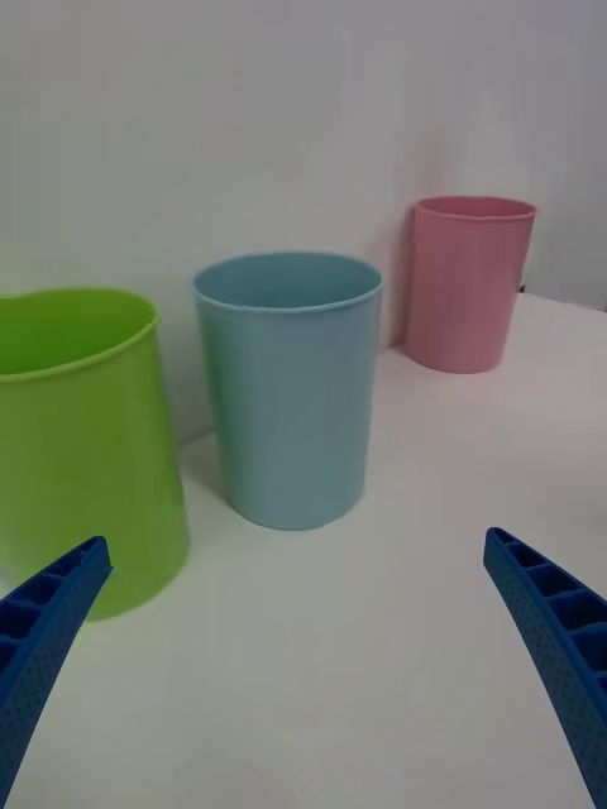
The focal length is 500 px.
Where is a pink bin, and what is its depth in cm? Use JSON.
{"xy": [467, 276], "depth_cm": 66.2}
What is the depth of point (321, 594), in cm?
41.3
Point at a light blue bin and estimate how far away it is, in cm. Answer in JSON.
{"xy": [290, 363], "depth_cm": 37.8}
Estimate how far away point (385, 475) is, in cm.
54.4
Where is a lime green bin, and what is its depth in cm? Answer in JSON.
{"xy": [85, 425], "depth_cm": 31.0}
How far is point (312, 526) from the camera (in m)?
0.48
